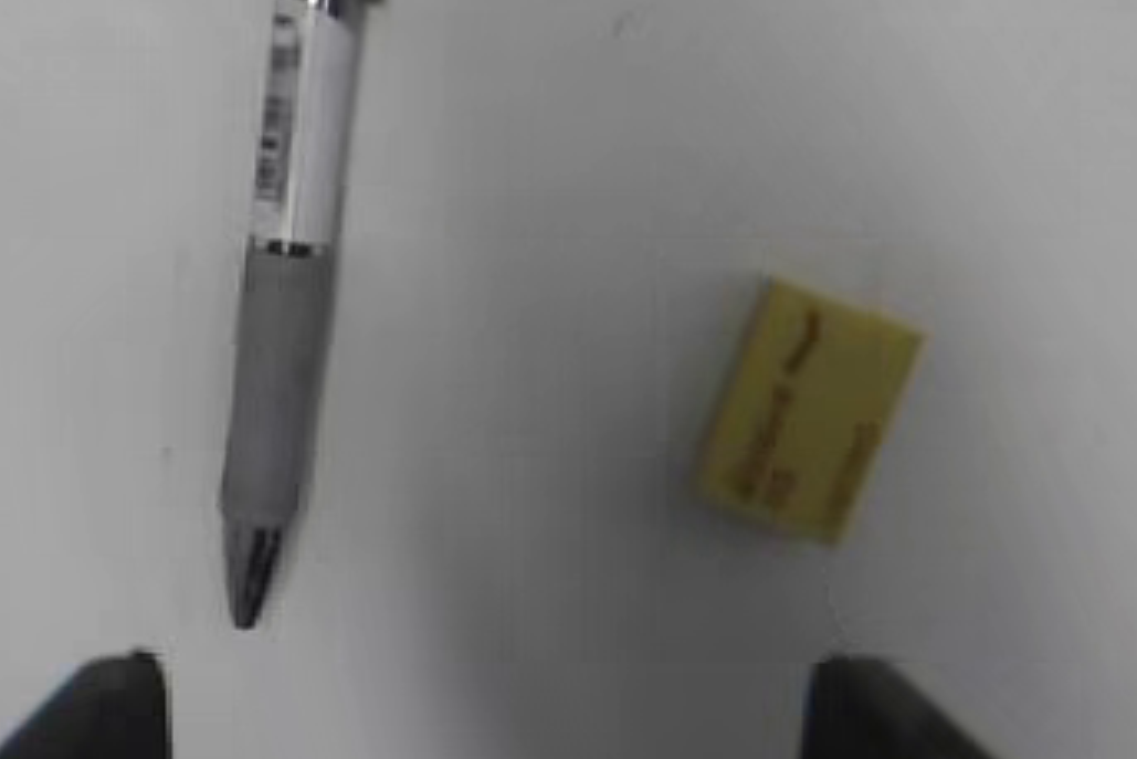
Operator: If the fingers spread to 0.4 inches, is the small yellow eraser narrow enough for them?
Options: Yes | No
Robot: No
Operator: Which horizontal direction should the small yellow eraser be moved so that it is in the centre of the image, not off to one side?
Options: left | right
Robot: left
